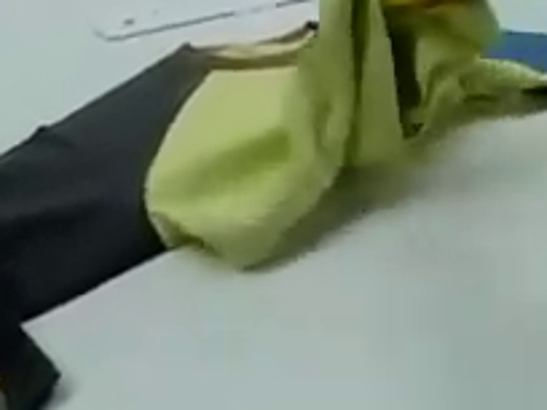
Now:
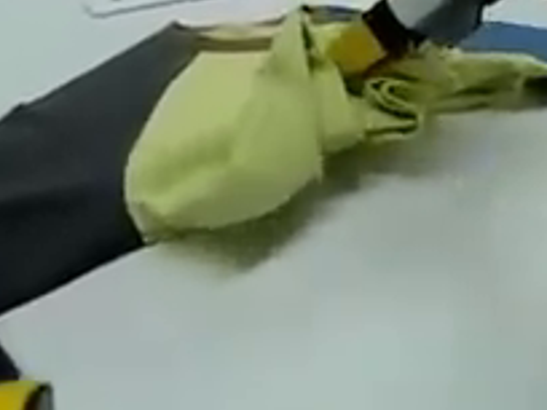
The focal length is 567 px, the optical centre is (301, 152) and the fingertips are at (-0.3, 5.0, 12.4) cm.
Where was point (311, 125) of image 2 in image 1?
[335, 128]
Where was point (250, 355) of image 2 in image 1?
[273, 354]
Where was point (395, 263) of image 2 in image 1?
[408, 267]
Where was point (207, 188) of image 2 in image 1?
[227, 198]
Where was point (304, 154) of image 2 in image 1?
[324, 160]
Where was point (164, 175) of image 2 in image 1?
[184, 187]
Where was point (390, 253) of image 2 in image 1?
[406, 260]
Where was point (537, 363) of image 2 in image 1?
out of view
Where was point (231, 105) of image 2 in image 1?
[247, 118]
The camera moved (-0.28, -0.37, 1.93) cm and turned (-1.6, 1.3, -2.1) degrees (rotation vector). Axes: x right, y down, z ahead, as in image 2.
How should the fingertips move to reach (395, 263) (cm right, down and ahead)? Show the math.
Same point in image 1: (408, 267)
Lens distortion: small
Corrected for the turn = (408, 267) rotated by (1.6, -1.3, 2.1) degrees = (390, 254)
Shift in y = 254 - 263 = -9 px, too small to triangulate
Estimated depth ≈ 25.1 cm
Right of the camera = (x - centre x) * depth / focal length = (395 - 301) * 25.1 / 567 = 4.2 cm
Down from the camera = (y - centre y) * depth / focal length = (263 - 152) * 25.1 / 567 = 4.9 cm
From the fingertips = (right, down, depth) - fingertips = (4.2, 4.9, 25.1) - (-0.3, 5.0, 12.4) = (4.5, -0.1, 12.7) cm
If I closed now, would that point be between the fingertips? no
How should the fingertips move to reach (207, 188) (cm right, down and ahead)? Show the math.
Same point in image 1: (227, 198)
Lens distortion: small
Corrected for the turn = (227, 198) rotated by (1.6, -1.3, 2.1) degrees = (213, 179)
Shift in y = 179 - 188 = -9 px, too small to triangulate
Estimated depth ≈ 24.9 cm
Right of the camera = (x - centre x) * depth / focal length = (207 - 301) * 24.9 / 567 = -4.1 cm
Down from the camera = (y - centre y) * depth / focal length = (188 - 152) * 24.9 / 567 = 1.6 cm
From the fingertips = (right, down, depth) - fingertips = (-4.1, 1.6, 24.9) - (-0.3, 5.0, 12.4) = (-3.8, -3.4, 12.5) cm
If I closed now, would that point be between the fingertips? no
